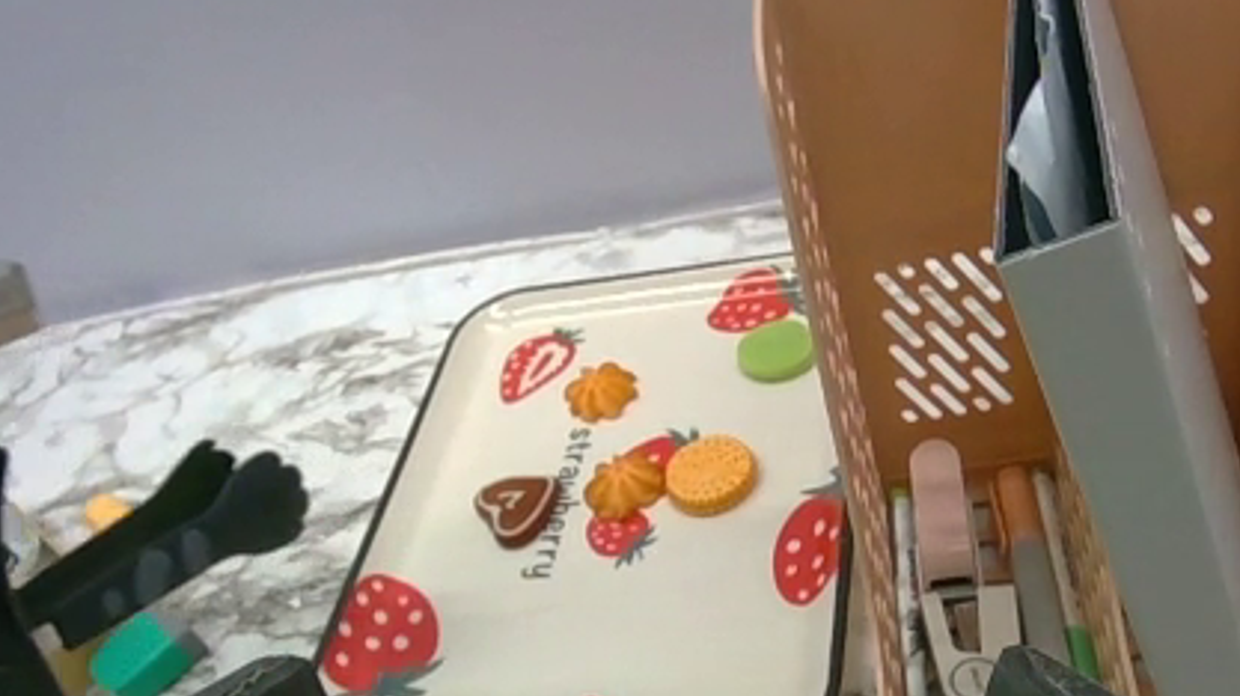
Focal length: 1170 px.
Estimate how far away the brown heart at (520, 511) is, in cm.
66.4
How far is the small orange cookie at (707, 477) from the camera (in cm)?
59.1
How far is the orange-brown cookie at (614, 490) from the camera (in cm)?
61.4
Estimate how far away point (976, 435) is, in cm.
52.2
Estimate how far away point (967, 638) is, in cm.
47.2
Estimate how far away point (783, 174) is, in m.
0.352
